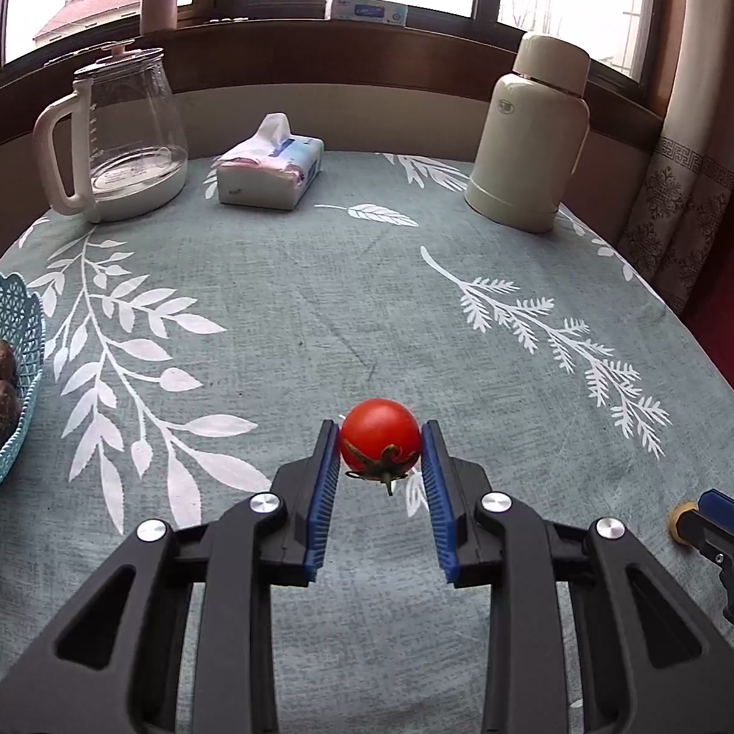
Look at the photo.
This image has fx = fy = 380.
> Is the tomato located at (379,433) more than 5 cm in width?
No.
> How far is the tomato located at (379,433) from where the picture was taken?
Roughly 11.2 cm.
